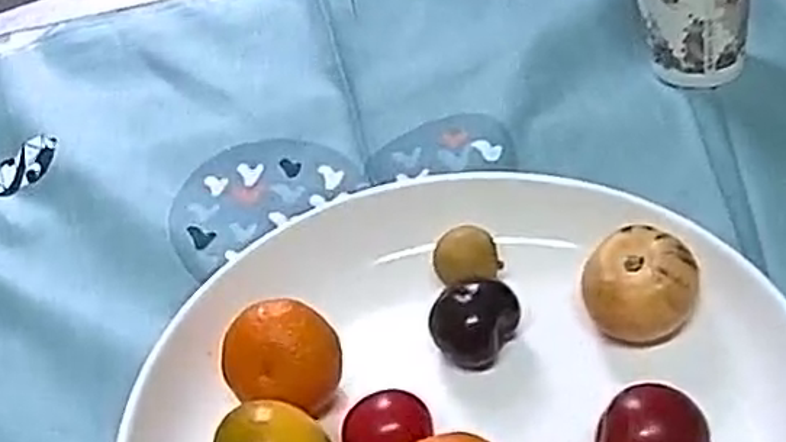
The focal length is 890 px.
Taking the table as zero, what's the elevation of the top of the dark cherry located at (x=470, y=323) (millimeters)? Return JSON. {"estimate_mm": 24}
